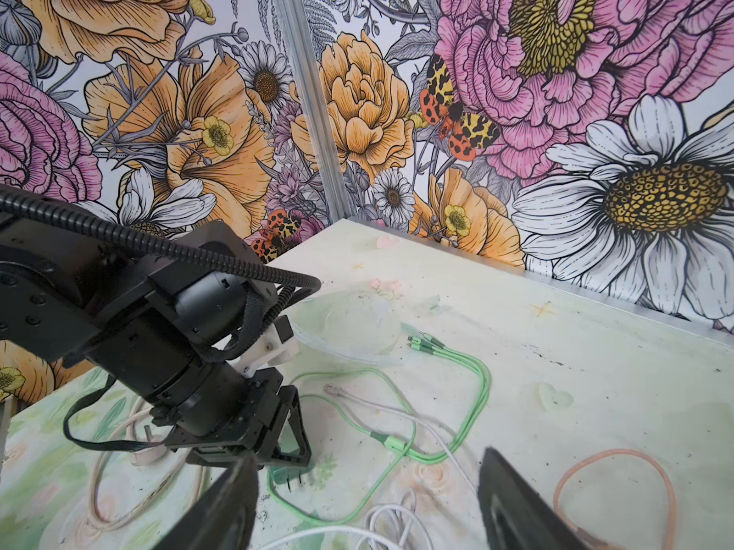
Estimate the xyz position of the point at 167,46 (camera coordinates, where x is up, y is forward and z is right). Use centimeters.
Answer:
(36.0, 54.0, -33.7)

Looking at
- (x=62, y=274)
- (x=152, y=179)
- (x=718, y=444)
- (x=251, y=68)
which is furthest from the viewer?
(x=251, y=68)

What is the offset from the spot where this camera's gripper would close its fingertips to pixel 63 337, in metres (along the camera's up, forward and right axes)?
(0.024, 0.073, -0.163)

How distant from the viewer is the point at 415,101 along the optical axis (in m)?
0.550

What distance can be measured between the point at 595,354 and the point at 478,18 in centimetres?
42.8

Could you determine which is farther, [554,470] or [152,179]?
[152,179]

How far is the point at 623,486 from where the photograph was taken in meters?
0.259

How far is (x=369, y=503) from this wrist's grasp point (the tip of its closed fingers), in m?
0.248

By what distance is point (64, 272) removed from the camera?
0.524 feet

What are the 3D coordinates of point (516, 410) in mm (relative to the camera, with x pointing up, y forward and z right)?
(-139, 329, 163)

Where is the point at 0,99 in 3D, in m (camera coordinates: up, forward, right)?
(0.226, 0.437, -0.502)

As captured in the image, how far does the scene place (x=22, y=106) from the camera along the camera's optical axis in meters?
0.451

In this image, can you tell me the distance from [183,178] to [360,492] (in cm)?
59.8

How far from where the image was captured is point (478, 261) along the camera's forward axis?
22.19 inches

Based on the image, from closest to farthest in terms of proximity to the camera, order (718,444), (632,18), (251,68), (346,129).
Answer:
(718,444) < (632,18) < (251,68) < (346,129)

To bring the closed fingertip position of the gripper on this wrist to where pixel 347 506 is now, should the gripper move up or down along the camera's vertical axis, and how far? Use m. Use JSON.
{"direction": "down", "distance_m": 0.155}

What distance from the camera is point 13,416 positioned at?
0.490 metres

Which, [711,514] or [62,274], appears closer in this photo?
[62,274]

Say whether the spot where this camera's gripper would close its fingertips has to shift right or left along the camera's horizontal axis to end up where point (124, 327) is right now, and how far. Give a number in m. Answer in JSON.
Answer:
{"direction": "left", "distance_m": 0.153}

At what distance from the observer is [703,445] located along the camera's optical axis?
271 millimetres

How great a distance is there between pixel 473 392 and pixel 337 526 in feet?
0.636

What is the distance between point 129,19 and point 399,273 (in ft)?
1.881

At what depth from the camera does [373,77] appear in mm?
596

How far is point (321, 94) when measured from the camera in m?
0.719

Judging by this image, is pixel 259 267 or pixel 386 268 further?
pixel 386 268

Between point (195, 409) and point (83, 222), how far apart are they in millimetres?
145

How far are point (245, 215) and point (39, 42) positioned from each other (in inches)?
14.22
